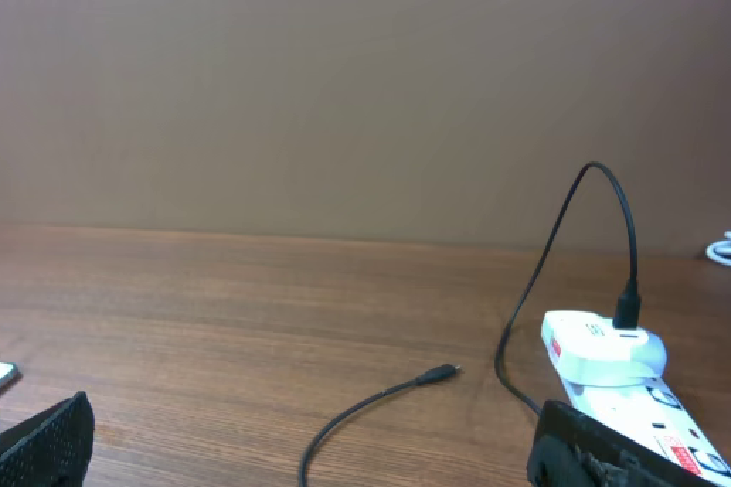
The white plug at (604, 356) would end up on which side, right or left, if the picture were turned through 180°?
left
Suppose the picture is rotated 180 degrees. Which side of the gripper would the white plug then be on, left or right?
left
